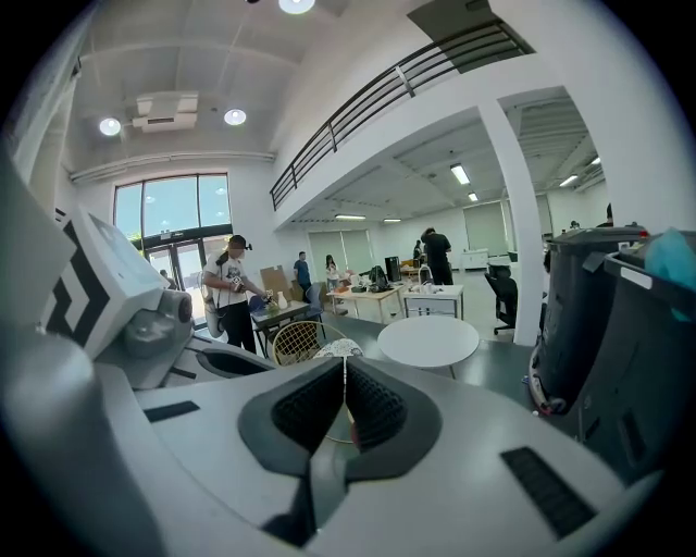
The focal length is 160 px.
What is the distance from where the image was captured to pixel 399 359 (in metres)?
0.672

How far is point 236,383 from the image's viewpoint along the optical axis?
0.063 meters

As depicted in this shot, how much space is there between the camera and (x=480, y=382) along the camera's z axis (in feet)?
3.179
